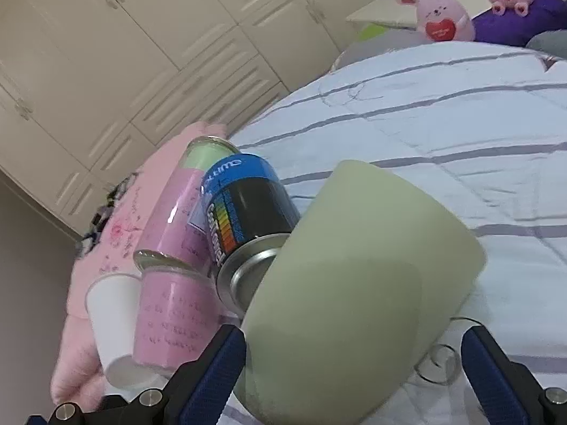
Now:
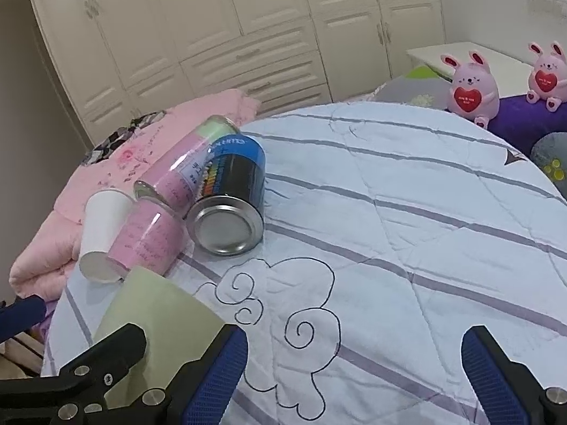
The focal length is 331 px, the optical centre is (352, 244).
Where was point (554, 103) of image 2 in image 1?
[523, 7]
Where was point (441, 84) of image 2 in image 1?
[396, 34]
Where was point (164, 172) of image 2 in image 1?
[163, 228]
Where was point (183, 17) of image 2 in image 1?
[115, 78]
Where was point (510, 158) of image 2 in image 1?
[546, 63]
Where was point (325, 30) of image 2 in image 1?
[258, 32]
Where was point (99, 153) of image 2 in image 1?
[89, 241]
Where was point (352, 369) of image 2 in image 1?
hidden
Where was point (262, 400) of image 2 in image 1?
out of view
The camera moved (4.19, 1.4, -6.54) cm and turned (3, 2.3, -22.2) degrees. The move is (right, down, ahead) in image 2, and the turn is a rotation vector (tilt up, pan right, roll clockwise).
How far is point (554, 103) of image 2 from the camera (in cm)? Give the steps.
Same point in image 1: (523, 7)
Lens distortion: too large to triangulate
Depth by eye ≈ 59.6 cm
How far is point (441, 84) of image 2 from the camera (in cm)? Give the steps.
Same point in image 1: (396, 34)
Lens distortion: too large to triangulate
Depth by eye ≈ 110.2 cm
